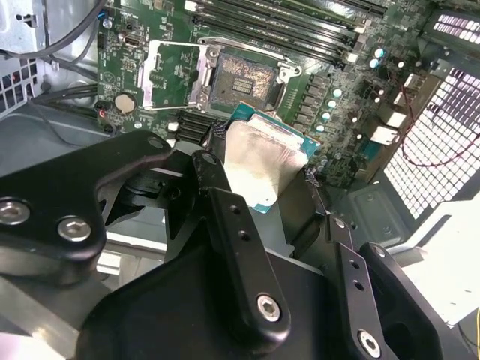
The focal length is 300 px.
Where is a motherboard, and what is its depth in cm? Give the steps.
Pixel: (322, 65)
Endpoints: (99, 94), (398, 94)
Size in pixels = 398 − 99 = 299 px
Physical size ≈ 30.1 cm
Depth = focal length × physical size ÷ size in pixels = 300 × 30.1 ÷ 299 = 30.2 cm
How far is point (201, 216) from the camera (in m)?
0.090
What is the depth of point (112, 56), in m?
0.286
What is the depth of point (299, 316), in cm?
7.2
